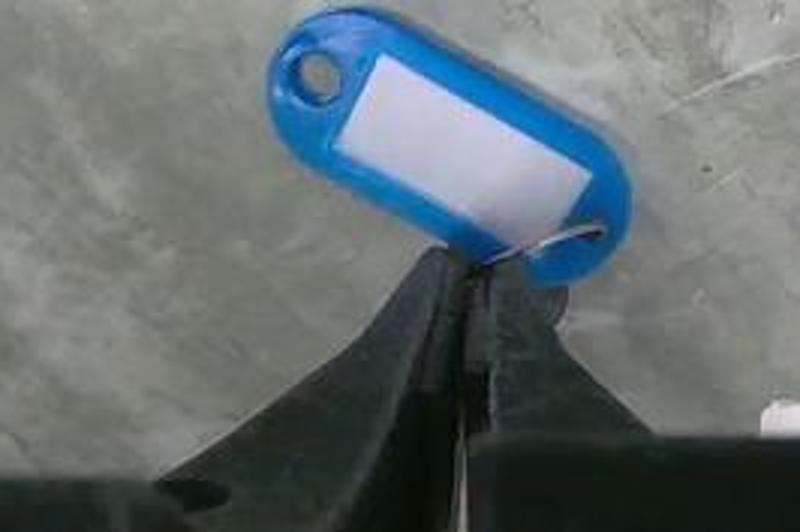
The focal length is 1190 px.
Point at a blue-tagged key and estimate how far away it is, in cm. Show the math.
Pixel: (380, 106)
Edges: (277, 49), (617, 242)
Size in pixels = √((617 - 277)² + (242 - 49)²) = 391 px
Actual size ≈ 4.9 cm
Distance = focal length × actual size / size in pixels = 1190 × 4.9 / 391 = 14.9 cm
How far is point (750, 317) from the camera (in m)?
0.156
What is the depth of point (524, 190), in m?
0.148
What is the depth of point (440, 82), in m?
0.144
